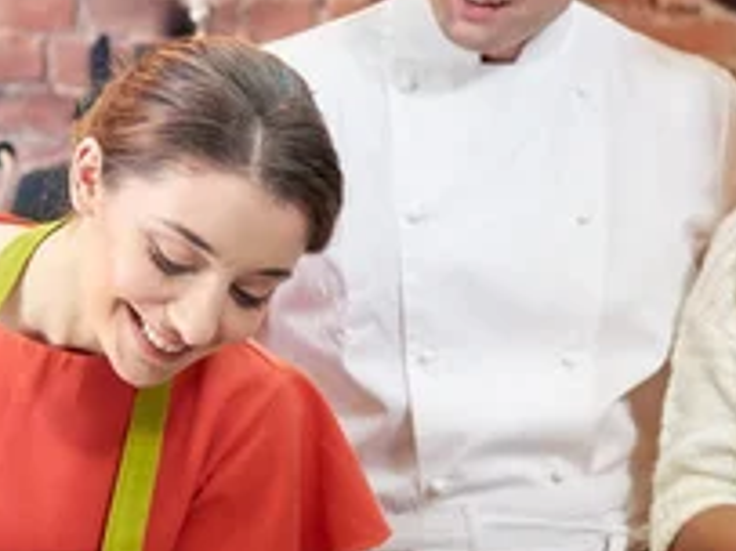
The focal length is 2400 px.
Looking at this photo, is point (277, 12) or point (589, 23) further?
point (277, 12)

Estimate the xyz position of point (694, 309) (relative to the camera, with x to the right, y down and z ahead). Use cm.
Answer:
(31, 3, 233)

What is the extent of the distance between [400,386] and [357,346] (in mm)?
59

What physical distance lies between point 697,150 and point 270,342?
50 cm

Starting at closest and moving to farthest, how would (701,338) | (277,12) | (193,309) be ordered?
(193,309) < (701,338) < (277,12)

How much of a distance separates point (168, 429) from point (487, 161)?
2.03ft

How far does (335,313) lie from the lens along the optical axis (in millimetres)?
2429

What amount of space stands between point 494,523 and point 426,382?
0.16 meters

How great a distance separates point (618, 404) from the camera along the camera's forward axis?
2.46m

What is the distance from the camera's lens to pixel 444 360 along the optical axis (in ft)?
7.96

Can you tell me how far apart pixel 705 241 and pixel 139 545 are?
84cm

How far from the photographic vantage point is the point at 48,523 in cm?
195

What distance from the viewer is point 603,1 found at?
14.0ft

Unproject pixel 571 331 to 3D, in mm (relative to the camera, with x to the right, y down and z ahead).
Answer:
(204, 57, 2453)

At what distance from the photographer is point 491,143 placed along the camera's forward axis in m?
2.49

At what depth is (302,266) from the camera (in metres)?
2.44

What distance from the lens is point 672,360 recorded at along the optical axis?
2398 millimetres

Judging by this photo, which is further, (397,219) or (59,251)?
(397,219)

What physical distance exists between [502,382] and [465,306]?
9cm

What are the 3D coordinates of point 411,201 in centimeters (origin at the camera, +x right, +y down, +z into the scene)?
(4, -8, 246)

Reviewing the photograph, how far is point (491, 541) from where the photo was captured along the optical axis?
2.38m

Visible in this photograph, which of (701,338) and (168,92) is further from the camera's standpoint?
(701,338)

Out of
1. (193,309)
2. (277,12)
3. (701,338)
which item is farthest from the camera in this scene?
(277,12)
